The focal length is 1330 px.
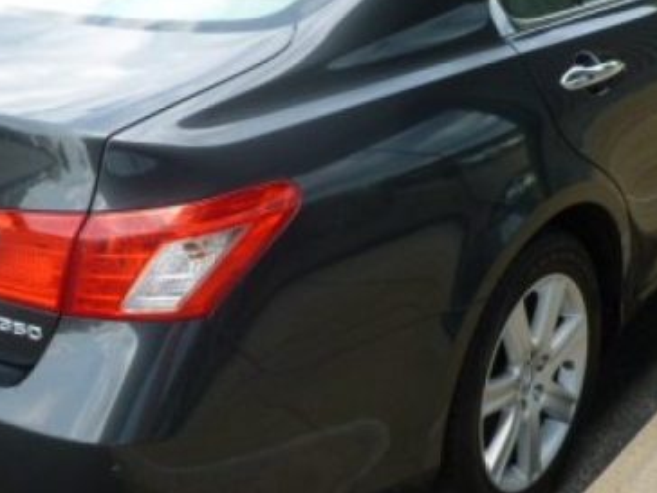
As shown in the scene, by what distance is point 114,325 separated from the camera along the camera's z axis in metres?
2.21

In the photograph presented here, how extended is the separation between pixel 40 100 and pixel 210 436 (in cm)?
67

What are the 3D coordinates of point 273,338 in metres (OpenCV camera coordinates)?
(-0.10, 0.16, 2.30)

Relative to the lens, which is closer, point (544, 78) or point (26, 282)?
point (26, 282)

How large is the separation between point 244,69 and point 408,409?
0.73 meters

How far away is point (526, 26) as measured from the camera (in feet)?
9.65

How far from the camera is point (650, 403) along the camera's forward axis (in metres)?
3.79

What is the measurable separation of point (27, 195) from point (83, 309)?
0.72ft

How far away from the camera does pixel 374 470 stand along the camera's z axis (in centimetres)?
257

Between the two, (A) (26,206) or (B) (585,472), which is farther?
(B) (585,472)

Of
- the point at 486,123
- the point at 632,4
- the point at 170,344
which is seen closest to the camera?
the point at 170,344

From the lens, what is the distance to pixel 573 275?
3104 mm

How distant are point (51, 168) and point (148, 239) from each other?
211mm

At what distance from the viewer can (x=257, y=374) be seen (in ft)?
7.52

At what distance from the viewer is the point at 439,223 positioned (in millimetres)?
2575

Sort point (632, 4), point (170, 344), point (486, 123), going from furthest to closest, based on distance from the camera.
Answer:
point (632, 4) → point (486, 123) → point (170, 344)

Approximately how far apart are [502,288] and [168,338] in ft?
2.85

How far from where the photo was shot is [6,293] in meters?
2.29

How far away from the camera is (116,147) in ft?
7.27

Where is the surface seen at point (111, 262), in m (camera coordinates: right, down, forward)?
(-0.36, 0.03, 2.21)

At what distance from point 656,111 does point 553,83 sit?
1.66 feet

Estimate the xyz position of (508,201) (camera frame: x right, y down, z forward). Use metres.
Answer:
(0.36, -0.09, 2.73)
